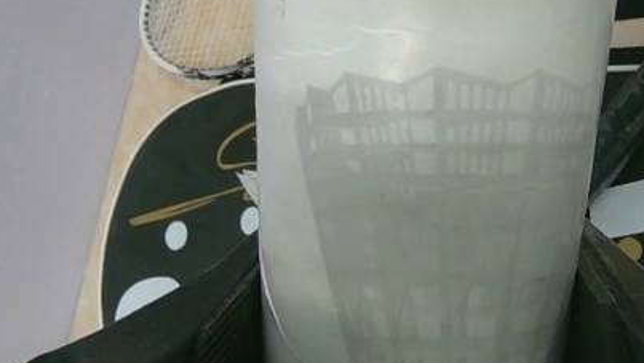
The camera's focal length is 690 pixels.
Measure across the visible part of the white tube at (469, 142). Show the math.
Physical size ≈ 4.6 cm
Opposite edges: (258, 142), (592, 142)
Apparent size = 592 - 258 = 334 px
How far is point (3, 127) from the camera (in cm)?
54.0
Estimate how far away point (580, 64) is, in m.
0.090
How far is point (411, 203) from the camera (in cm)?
8.6
